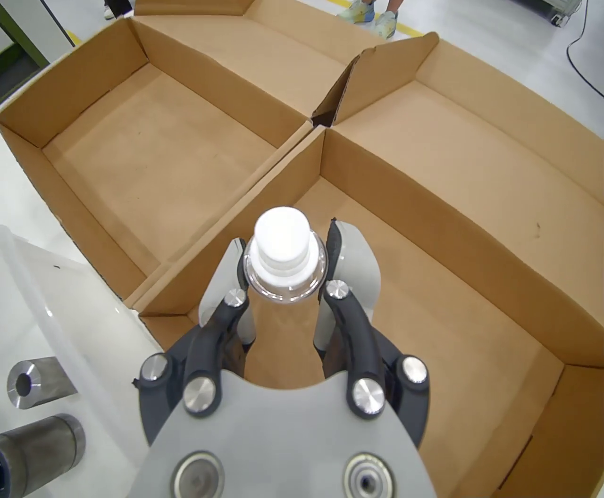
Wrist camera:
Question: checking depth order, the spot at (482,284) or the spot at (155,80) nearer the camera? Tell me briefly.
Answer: Should be the spot at (482,284).

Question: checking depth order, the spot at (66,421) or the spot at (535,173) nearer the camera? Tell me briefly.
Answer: Should be the spot at (66,421).

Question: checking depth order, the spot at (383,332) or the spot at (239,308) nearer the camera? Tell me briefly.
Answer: Should be the spot at (239,308).

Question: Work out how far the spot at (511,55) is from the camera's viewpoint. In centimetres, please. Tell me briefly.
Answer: 119.9 centimetres, roughly.

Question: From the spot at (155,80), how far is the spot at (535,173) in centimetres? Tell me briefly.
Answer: Roughly 49.7 centimetres.

